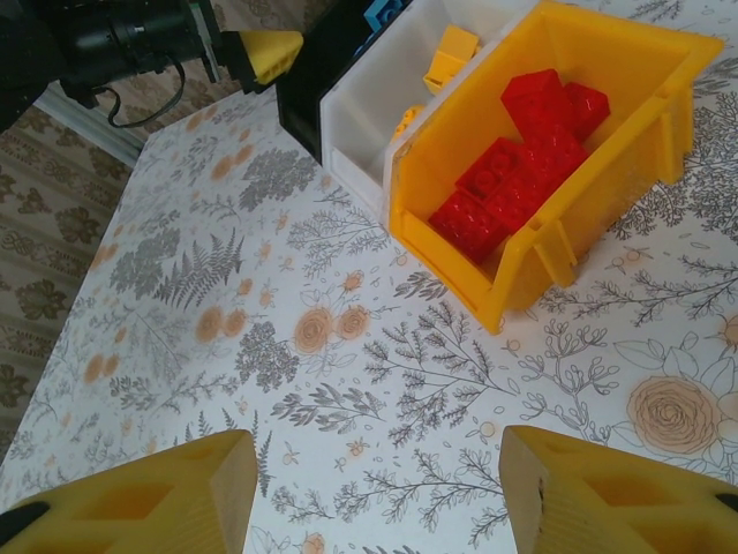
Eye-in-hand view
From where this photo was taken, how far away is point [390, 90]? 0.396 m
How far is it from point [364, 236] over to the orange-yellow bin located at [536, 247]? 0.196 m
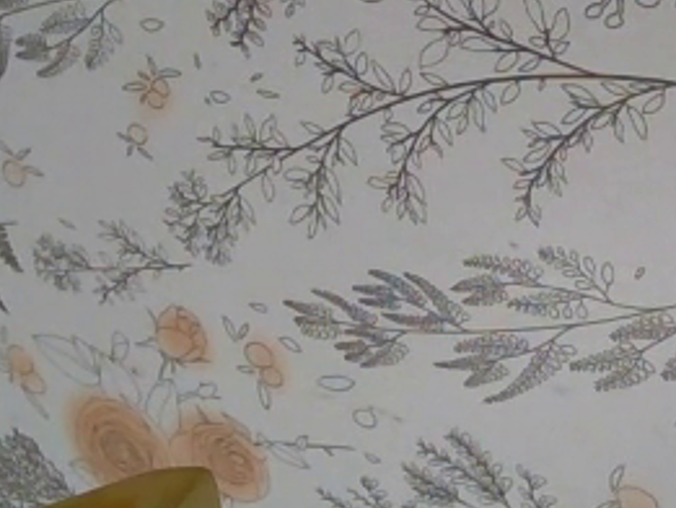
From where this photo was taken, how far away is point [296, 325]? 0.257 m
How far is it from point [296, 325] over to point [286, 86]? 0.063 m
